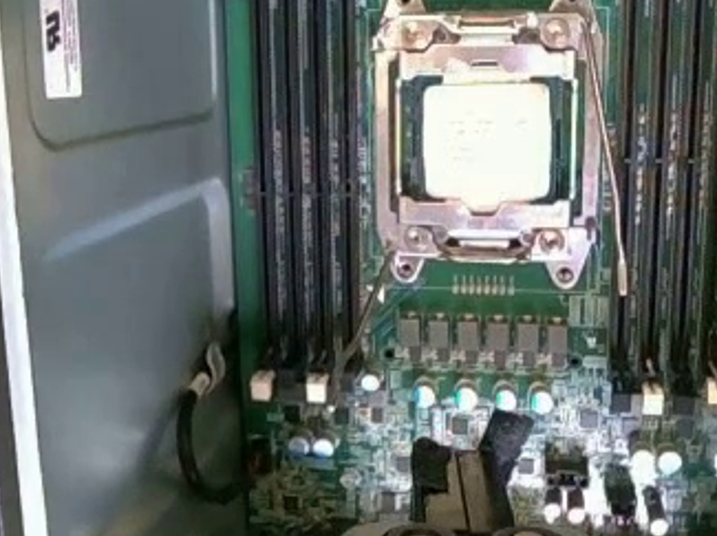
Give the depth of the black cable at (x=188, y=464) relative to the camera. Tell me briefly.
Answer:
The camera is separated from the black cable at (x=188, y=464) by 27.9 centimeters.
